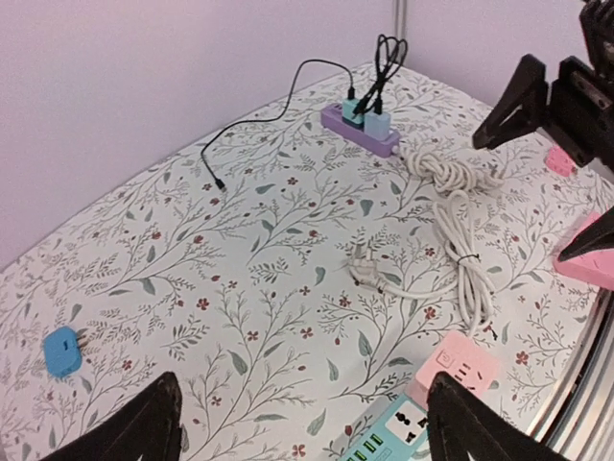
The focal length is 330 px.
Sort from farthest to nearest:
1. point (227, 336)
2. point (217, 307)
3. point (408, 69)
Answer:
point (408, 69) > point (217, 307) > point (227, 336)

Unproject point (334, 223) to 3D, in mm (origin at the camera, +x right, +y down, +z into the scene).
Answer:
(43, -4, 455)

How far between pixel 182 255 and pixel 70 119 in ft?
0.98

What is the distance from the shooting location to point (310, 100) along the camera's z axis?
2.210 ft

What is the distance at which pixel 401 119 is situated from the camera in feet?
1.99

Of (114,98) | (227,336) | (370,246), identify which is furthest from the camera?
(114,98)

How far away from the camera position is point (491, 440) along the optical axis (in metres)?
0.06

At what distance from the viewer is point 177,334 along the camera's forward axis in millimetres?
365

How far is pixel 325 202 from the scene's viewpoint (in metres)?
0.48

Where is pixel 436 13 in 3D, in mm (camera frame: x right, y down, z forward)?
(334, -533, 659)

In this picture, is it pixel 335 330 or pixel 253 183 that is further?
pixel 253 183

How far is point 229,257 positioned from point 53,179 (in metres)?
0.36

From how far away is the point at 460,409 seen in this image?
2.82 inches

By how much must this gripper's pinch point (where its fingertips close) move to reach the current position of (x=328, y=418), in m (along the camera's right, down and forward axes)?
(0.025, 0.144, 0.203)

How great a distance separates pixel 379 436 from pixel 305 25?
28.09 inches

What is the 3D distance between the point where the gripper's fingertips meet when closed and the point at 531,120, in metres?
0.23

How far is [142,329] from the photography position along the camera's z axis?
1.215 feet

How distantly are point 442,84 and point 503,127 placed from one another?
1.999 feet

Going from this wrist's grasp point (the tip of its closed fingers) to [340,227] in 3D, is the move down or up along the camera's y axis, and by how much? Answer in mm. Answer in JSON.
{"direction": "up", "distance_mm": 51}

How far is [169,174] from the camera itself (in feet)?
1.82

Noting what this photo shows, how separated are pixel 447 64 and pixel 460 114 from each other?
0.22 m

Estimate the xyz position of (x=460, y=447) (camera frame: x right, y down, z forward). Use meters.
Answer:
(0.047, 0.065, 0.074)

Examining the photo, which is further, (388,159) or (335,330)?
(388,159)

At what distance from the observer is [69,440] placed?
0.894ft

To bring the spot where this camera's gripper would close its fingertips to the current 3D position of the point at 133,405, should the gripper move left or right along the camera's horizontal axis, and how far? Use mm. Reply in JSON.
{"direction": "left", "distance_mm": 45}

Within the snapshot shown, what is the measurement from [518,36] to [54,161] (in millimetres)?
950

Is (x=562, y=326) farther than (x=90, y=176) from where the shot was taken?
No
